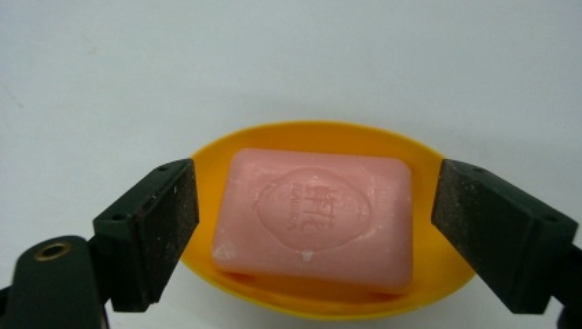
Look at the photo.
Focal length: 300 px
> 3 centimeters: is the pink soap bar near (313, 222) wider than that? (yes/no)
yes
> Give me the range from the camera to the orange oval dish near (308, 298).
It's roughly 11.3 centimeters from the lens.
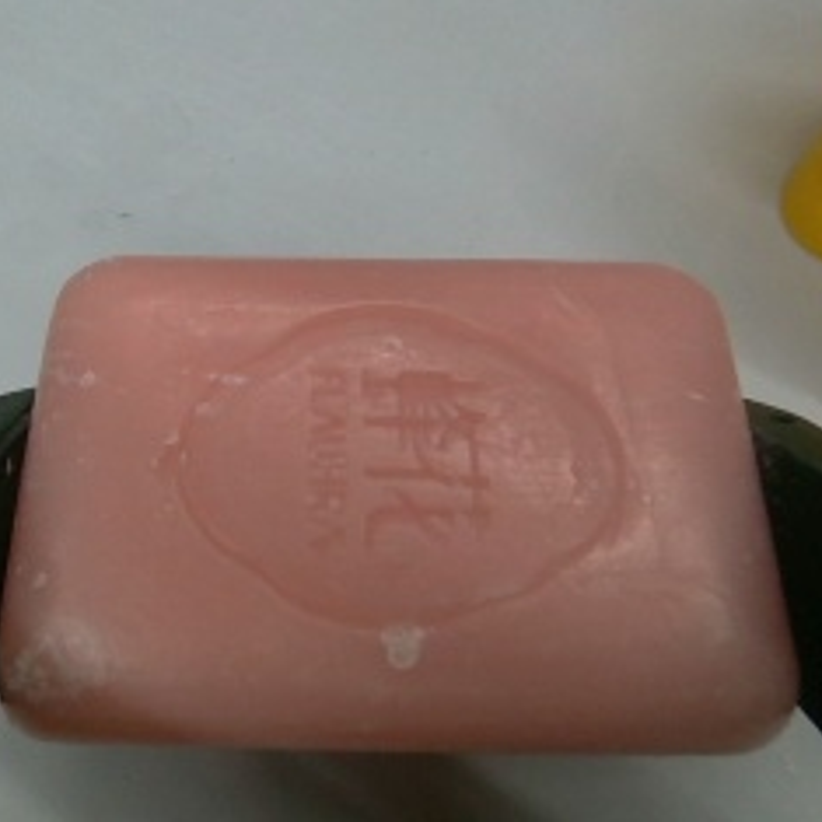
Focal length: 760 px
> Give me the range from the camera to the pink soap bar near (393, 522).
It's roughly 7.2 centimeters from the lens.
